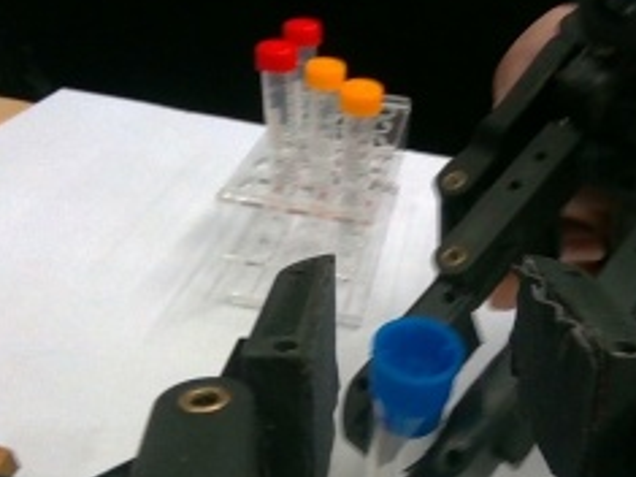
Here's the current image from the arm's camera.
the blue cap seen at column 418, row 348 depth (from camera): 11 centimeters
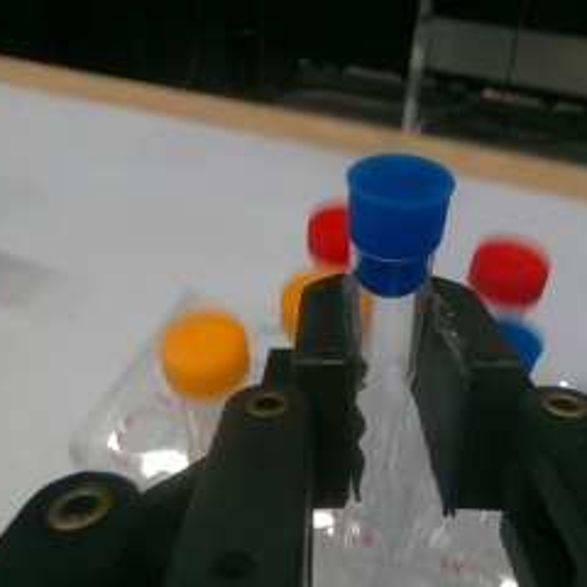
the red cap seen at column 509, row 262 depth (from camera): 14 centimeters
